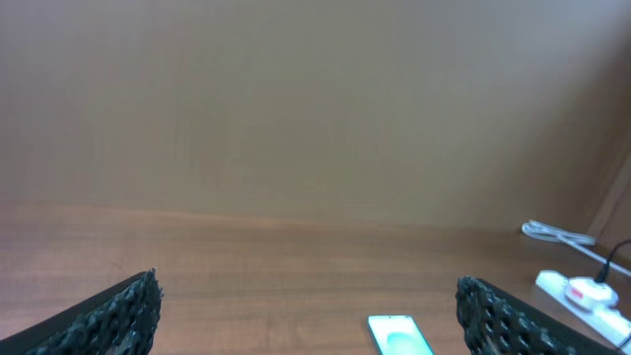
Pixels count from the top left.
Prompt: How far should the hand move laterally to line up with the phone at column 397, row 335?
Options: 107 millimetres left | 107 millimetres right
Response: 107 millimetres right

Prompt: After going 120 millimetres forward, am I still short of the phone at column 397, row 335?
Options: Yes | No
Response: Yes

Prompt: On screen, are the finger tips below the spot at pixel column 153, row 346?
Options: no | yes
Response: no

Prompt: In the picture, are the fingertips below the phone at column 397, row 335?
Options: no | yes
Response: no

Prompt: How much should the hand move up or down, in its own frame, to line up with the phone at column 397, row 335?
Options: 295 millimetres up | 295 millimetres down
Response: 295 millimetres down

